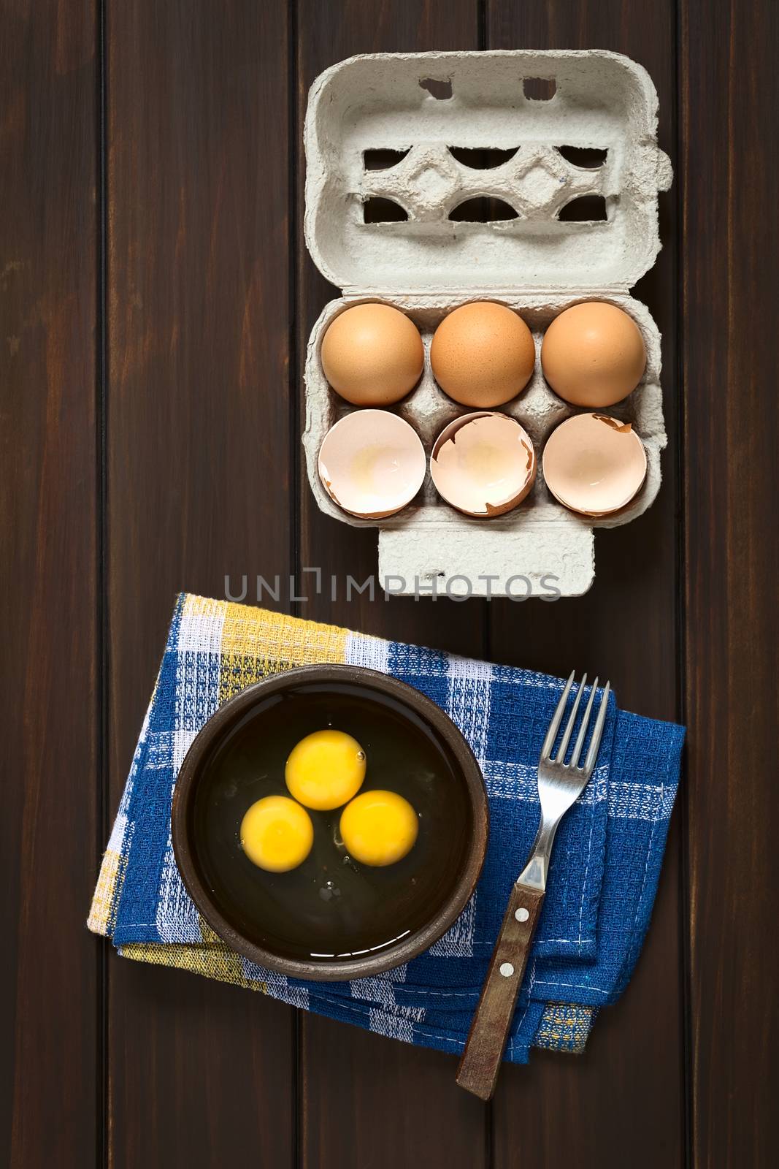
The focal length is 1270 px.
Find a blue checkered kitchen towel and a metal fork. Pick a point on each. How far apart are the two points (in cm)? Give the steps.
Blue checkered kitchen towel: at (504, 754), depth ≈ 57.1 cm
Metal fork: at (531, 892), depth ≈ 55.4 cm
Gap in the image plane ≈ 5.9 cm
Depth gap = 57.1 − 55.4 = 1.7 cm
Straight-line distance = √(gap in the image plane² + depth gap²) = √(5.9² + 1.7²) = 6.1 cm
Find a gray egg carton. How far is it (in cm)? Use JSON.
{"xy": [485, 270], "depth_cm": 57.1}
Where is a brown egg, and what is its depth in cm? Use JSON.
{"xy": [482, 354], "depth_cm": 53.0}
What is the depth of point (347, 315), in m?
0.540
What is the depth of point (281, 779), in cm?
52.6
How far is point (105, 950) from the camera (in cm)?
59.4
